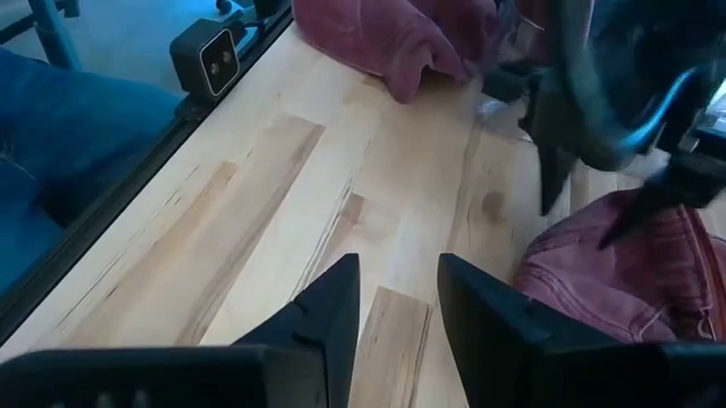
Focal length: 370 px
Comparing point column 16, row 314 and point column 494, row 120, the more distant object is point column 494, row 120.
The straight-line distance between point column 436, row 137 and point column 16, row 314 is 0.318 metres.
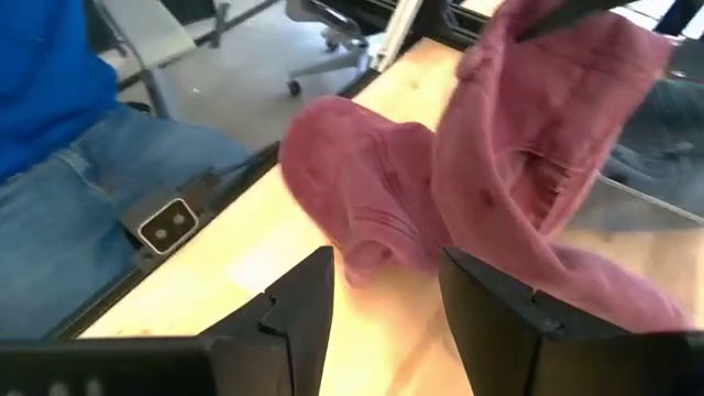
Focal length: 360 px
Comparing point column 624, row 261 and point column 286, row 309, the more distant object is point column 624, row 261.
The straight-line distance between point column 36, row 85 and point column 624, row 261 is 0.773 metres.
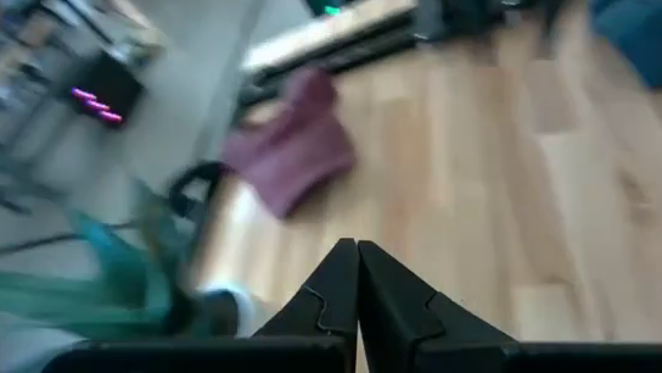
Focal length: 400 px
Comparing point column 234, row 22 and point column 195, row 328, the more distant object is point column 234, row 22.
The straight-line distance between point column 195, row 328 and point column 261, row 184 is 0.235 metres.
